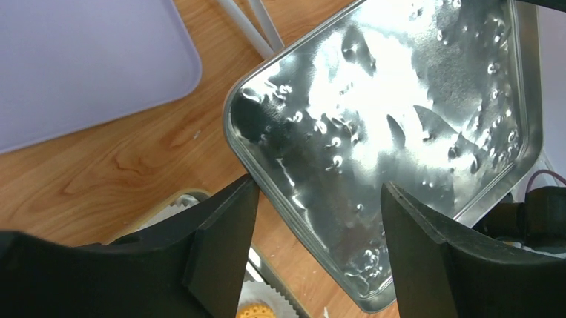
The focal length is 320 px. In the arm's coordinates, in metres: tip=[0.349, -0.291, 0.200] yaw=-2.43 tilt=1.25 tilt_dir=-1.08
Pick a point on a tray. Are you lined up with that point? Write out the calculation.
Tray: at (396, 99)
Spot straight below the gripper: (307, 186)
Error right in the picture: about 0.040 m
Error up in the picture: about 0.048 m
Picture right, in the arm's axes = (cos(yaw), sin(yaw)) = (cos(-2.43), sin(-2.43)) = (-0.757, -0.653)
Picture up, in the arm's axes = (-sin(yaw), cos(yaw)) = (0.653, -0.757)
Move = error right * picture right + error up * picture up = 0.040 * (-0.757, -0.653) + 0.048 * (0.653, -0.757) = (0.001, -0.062) m
Target = tip + move = (0.349, -0.291) + (0.001, -0.062) = (0.350, -0.353) m
Distance to move = sqrt(0.001^2 + (-0.062)^2) = 0.062 m
Lined up (within 0.02 m)? 0.062 >= 0.02, so no
